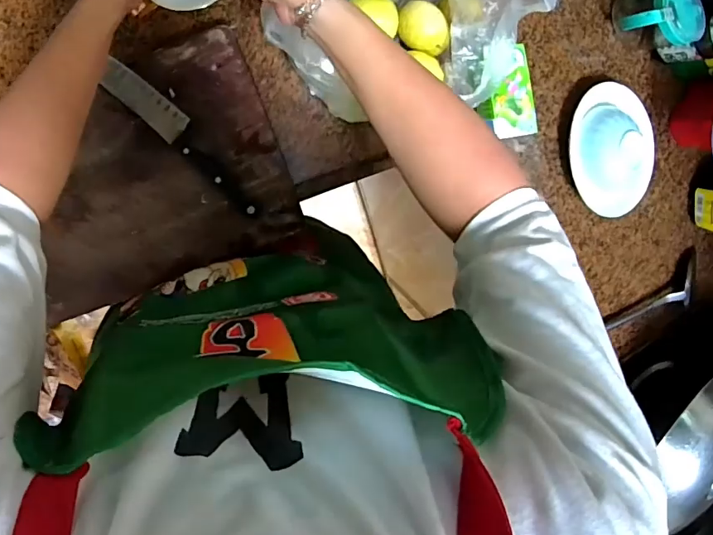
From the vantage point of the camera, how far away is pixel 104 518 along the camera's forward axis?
0.526 feet

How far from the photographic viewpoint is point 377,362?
26.4 centimetres

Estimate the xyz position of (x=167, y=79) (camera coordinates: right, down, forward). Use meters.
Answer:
(-0.188, -0.195, 0.471)

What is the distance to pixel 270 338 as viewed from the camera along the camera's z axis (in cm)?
30.0

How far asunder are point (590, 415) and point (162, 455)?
8.20 inches

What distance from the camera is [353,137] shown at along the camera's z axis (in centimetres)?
57.7

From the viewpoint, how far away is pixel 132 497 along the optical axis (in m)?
0.17

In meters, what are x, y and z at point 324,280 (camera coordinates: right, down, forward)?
(-0.025, 0.010, 0.397)

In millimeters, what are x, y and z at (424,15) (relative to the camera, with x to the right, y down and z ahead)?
(90, -265, 504)

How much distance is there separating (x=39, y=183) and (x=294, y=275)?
207 mm

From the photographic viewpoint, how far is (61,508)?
15.7 centimetres

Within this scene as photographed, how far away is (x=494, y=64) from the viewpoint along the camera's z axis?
19.37 inches

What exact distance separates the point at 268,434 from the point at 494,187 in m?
0.22

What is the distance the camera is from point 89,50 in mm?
318

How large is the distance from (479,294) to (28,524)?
0.933 ft

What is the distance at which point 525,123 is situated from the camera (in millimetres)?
572
